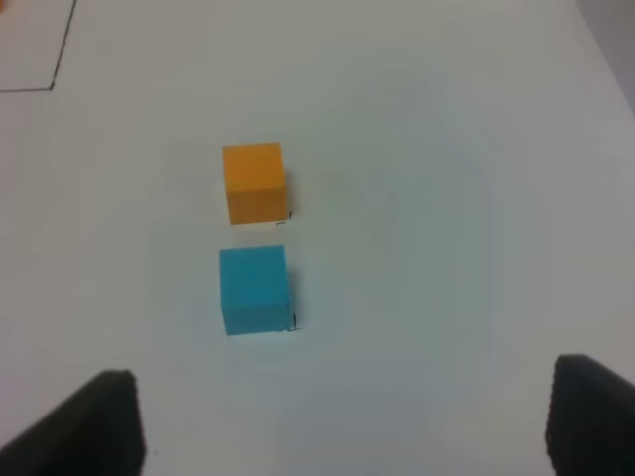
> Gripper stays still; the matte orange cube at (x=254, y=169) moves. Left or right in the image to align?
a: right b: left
a
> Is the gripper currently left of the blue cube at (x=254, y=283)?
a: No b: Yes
a
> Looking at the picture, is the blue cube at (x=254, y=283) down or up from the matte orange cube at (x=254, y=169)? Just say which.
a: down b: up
a
